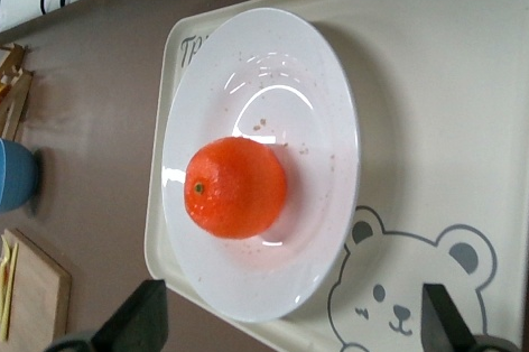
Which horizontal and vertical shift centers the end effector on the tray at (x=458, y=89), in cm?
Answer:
right 8.7; up 7.6
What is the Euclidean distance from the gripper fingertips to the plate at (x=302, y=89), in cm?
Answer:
17.6
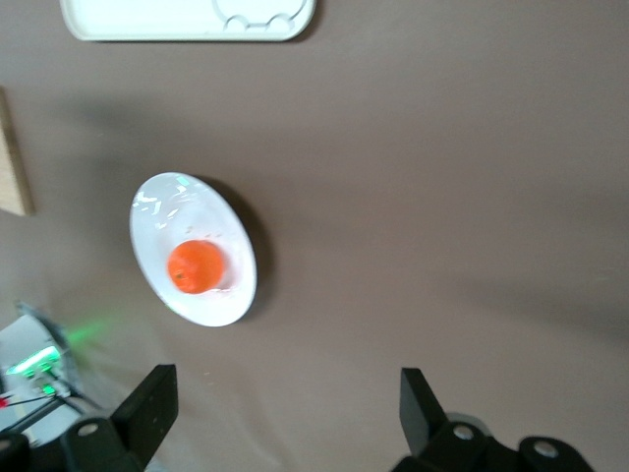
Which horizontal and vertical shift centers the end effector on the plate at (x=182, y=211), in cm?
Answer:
left 17.5; up 5.2
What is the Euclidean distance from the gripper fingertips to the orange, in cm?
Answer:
35.8
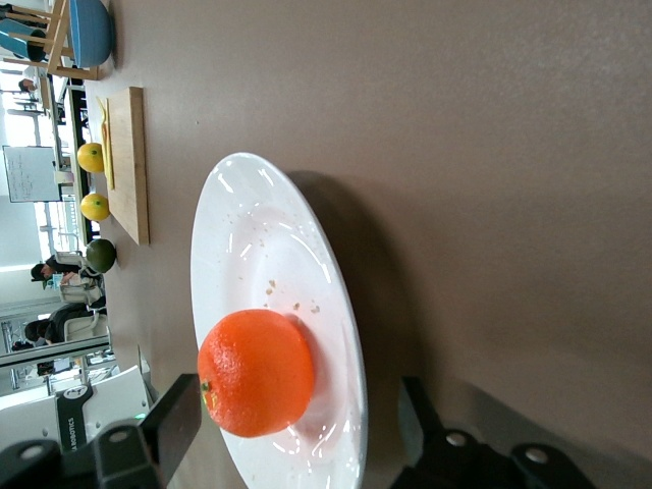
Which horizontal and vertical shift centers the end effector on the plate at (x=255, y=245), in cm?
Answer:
left 3.9; up 4.7
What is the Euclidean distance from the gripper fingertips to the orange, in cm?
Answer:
5.2
